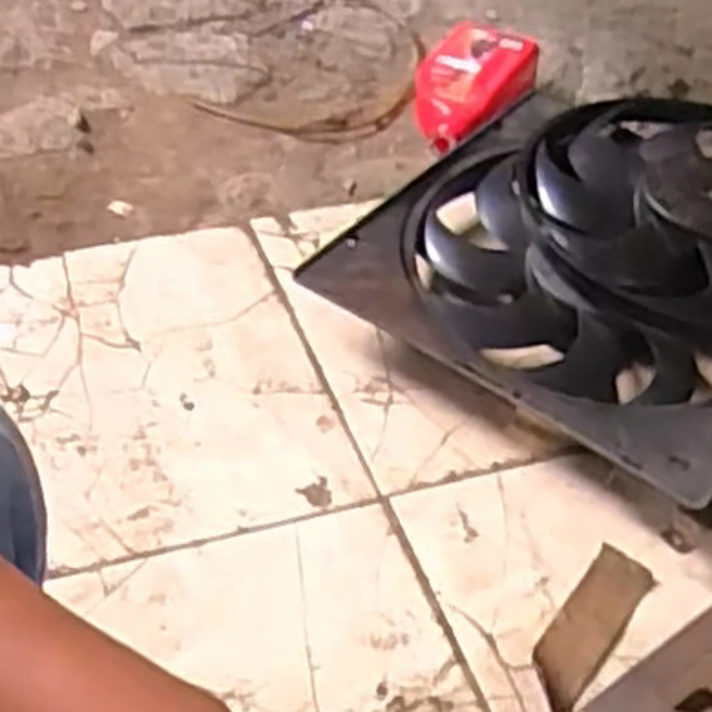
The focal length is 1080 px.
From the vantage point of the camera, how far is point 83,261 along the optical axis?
106.6 centimetres

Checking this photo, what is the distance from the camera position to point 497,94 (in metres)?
1.223

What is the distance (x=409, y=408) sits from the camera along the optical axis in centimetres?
98.0

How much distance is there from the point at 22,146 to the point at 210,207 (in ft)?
0.656

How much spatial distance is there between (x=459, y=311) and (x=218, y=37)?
1.807ft

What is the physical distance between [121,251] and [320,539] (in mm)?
381

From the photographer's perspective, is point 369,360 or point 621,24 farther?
point 621,24

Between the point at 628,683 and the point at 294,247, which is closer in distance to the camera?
the point at 628,683

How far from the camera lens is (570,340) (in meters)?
1.016

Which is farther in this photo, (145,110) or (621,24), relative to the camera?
(621,24)

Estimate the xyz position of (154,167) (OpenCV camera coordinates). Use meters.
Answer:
(-0.214, -0.199, 1.176)

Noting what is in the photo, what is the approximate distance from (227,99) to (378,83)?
19.6 cm

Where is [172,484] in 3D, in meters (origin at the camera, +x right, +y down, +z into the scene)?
(-0.153, 0.107, 0.893)

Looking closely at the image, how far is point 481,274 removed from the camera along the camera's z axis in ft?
3.462

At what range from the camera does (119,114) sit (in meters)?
1.234

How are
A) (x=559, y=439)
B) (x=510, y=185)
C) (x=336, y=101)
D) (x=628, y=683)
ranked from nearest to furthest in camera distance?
(x=628, y=683), (x=559, y=439), (x=510, y=185), (x=336, y=101)

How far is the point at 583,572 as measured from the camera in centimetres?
85.5

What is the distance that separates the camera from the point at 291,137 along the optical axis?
1.245m

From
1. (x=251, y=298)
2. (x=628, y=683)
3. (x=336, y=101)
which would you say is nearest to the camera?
(x=628, y=683)

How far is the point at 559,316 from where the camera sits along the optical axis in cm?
101.8

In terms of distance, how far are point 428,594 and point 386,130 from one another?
61.7 cm

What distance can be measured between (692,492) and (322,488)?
30.1 centimetres

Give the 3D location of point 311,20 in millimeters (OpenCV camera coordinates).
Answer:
(-57, -422, 1423)
